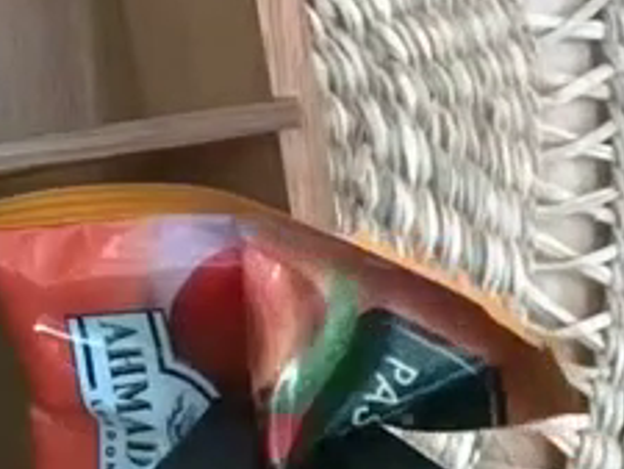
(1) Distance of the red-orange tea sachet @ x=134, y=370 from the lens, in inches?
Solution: 3.9 in
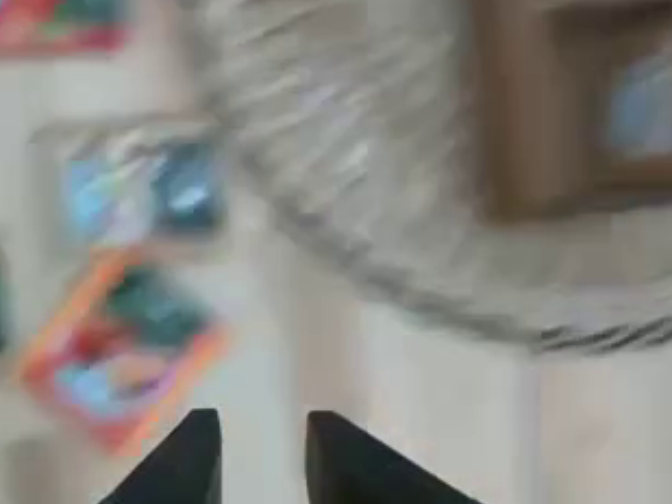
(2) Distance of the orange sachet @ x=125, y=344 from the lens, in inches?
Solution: 11.9 in
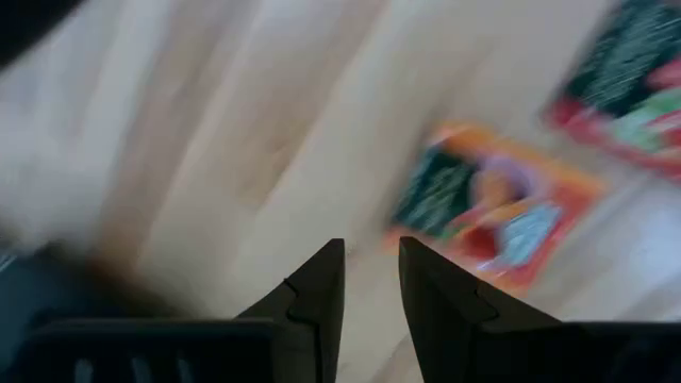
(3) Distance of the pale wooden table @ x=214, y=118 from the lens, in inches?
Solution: 6.1 in
